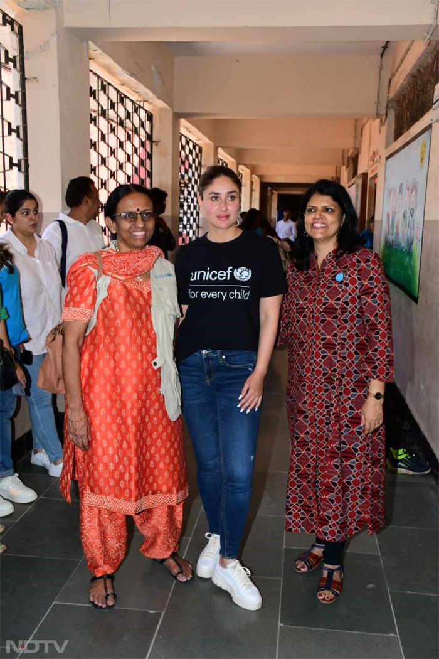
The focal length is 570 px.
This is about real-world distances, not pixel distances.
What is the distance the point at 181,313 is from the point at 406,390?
2724 millimetres

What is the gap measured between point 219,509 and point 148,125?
17.8 feet

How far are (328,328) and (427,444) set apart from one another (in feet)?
5.93

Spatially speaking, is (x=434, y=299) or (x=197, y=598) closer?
(x=197, y=598)

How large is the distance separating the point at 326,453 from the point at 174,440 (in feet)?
1.84

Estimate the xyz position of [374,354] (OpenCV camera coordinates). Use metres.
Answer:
(0.53, 0.09, 1.94)

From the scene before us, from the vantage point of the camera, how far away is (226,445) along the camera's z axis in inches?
81.0

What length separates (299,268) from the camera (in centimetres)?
211

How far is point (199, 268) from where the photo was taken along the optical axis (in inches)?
78.7

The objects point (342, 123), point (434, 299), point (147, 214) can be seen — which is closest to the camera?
point (147, 214)

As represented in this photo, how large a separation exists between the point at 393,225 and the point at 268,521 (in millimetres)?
3144

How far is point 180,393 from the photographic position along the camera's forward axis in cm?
208

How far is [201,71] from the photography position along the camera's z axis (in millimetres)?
6500

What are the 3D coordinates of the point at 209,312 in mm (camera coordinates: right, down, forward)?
(-34, -58, 1987)

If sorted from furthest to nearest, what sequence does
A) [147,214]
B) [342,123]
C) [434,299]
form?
[342,123]
[434,299]
[147,214]

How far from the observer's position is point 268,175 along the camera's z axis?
16844 mm

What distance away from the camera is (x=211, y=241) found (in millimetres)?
2012

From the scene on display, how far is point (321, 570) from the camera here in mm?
2348

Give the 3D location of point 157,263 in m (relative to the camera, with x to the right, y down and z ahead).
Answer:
(-0.22, -0.24, 2.05)

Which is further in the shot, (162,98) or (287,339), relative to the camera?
(162,98)

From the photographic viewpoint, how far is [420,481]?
321 cm

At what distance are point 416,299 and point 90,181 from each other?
2249mm

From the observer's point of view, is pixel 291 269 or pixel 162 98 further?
pixel 162 98
